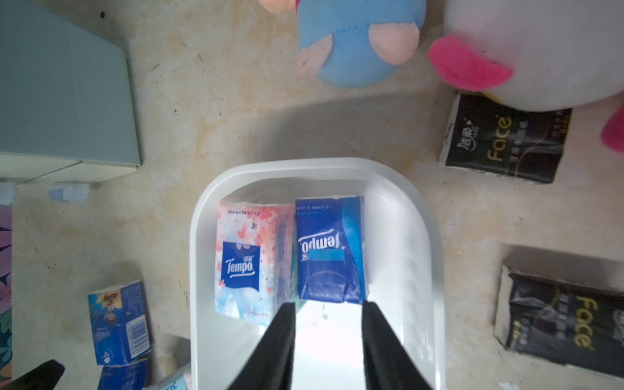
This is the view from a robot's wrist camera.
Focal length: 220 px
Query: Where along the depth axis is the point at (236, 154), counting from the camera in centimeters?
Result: 21.9 centimetres
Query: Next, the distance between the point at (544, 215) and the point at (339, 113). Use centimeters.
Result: 16.4 centimetres
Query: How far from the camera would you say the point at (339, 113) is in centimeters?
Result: 19.0 centimetres
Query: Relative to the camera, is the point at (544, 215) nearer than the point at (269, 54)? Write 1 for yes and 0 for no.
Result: 1
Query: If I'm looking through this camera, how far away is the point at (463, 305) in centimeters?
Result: 16.5 centimetres
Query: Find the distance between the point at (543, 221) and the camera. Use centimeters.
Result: 15.1 centimetres
